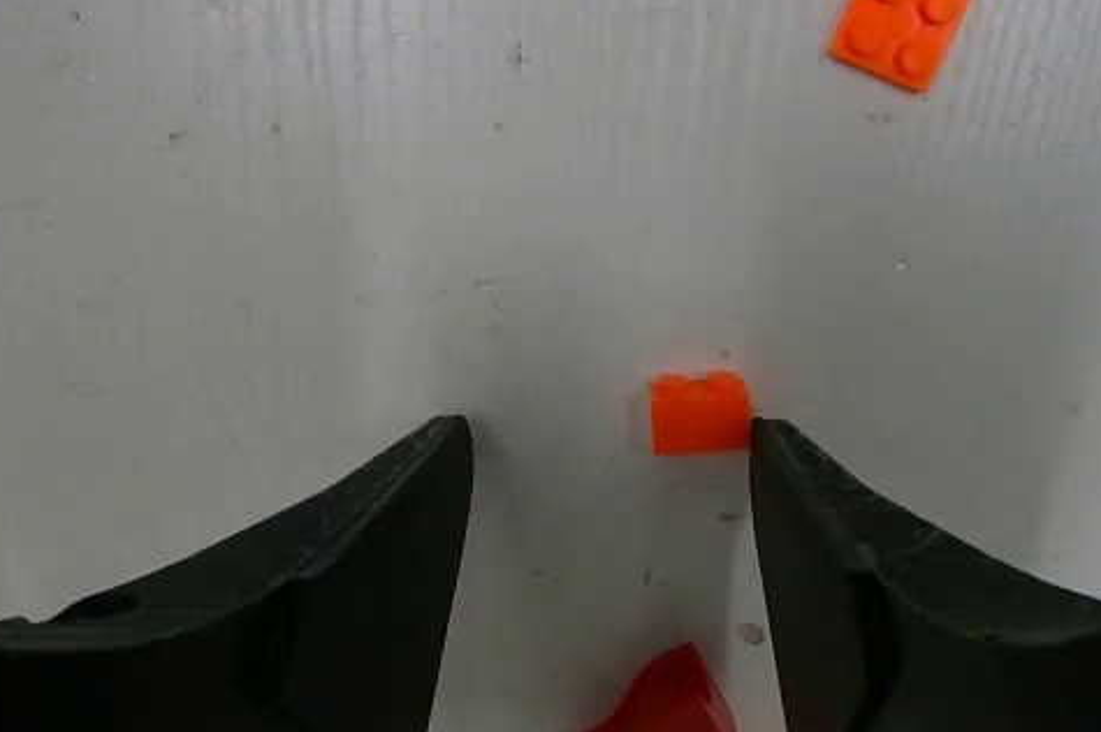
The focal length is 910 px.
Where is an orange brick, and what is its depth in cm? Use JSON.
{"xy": [902, 15], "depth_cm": 13.2}
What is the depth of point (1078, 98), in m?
0.138
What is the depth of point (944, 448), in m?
0.155
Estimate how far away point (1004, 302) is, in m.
0.148
